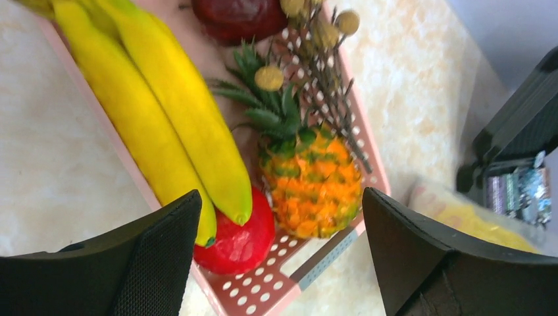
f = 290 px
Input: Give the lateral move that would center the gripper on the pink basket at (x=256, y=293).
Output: left: 2.2 centimeters
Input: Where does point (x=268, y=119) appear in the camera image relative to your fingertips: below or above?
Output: above
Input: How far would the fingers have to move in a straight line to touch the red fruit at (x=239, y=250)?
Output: about 9.8 centimeters
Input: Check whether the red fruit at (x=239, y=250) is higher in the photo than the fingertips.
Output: no
